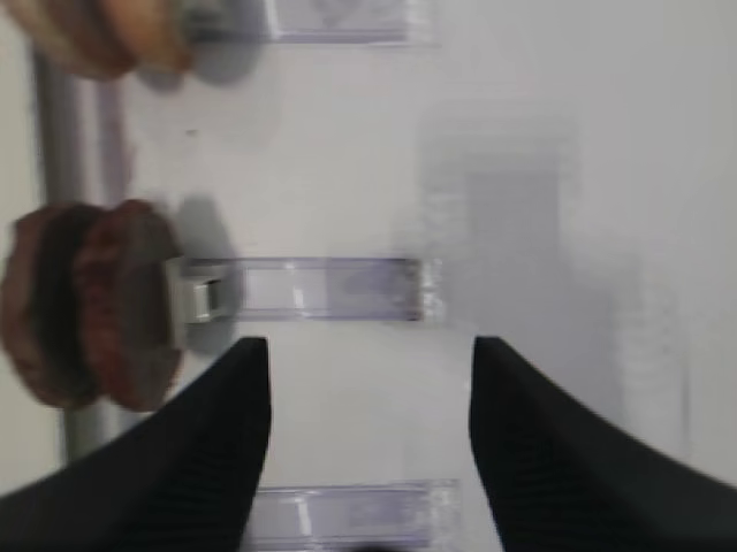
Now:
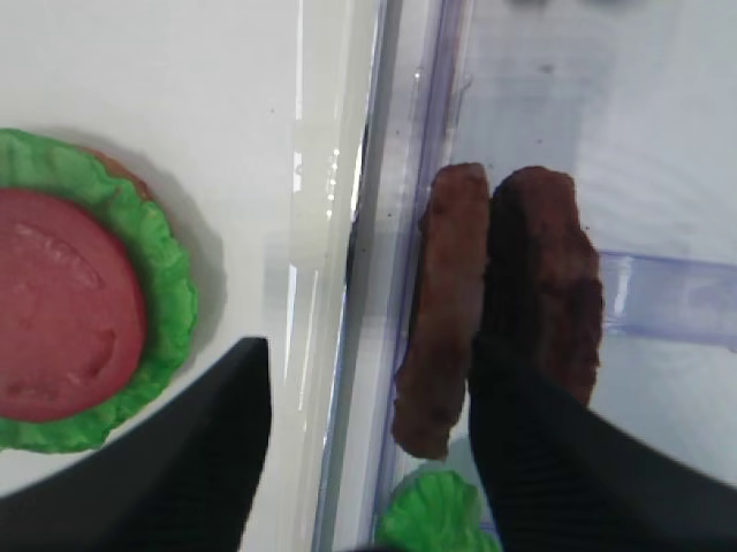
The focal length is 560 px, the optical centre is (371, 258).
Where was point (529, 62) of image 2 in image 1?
[176, 128]
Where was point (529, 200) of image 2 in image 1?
[97, 219]
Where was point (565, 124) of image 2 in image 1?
[214, 169]
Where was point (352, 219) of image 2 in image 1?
hidden
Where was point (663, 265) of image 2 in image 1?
[312, 263]
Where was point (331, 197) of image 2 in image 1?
hidden
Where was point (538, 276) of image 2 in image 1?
[73, 265]
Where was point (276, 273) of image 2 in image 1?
hidden
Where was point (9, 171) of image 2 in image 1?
out of view
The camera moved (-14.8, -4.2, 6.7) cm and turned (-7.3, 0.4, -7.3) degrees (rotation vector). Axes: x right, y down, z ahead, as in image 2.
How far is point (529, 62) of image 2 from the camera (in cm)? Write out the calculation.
In image 1: (176, 128)
Lens distortion: small
Without the rotation = (176, 128) rotated by (7.3, -0.4, 7.3) degrees = (187, 24)
Shift in x = 187 − 529 = -342 px
Pixels from centre = 187 − 371 = -184 px
Depth = (focal length × move right − pixels from centre × move ahead) / shift = (560 × (-14.8) − (-184) × 6.7) / (-342) = (-8288 − (-1232.8)) / (-342) = -7055.2 / (-342) = 20.6 cm
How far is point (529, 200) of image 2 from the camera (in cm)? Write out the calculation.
In image 1: (97, 219)
Lens distortion: small
Without the rotation = (97, 219) rotated by (7.3, -0.4, 7.3) degrees = (98, 110)
Shift in x = 98 − 529 = -431 px
Pixels from centre = 98 − 371 = -273 px
Depth = (focal length × move right − pixels from centre × move ahead) / shift = (560 × (-14.8) − (-273) × 6.7) / (-431) = (-8288 − (-1829.1)) / (-431) = -6458.9 / (-431) = 15.0 cm
